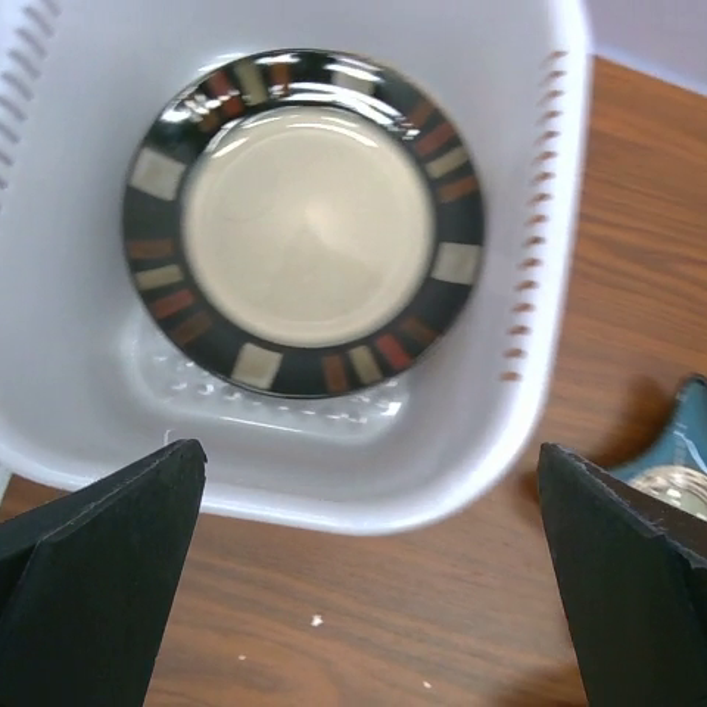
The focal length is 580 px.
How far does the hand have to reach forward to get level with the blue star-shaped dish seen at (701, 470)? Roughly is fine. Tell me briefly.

Roughly 14 cm.

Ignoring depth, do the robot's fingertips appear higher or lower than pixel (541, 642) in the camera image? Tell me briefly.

In the camera image, the robot's fingertips appear higher than pixel (541, 642).

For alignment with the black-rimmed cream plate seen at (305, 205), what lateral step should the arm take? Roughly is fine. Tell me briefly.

5 cm left.

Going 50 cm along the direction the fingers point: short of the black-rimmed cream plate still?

No.

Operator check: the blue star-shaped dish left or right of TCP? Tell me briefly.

Right.

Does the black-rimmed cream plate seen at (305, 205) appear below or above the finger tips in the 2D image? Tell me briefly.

The black-rimmed cream plate seen at (305, 205) appears above the finger tips in the 2D image.

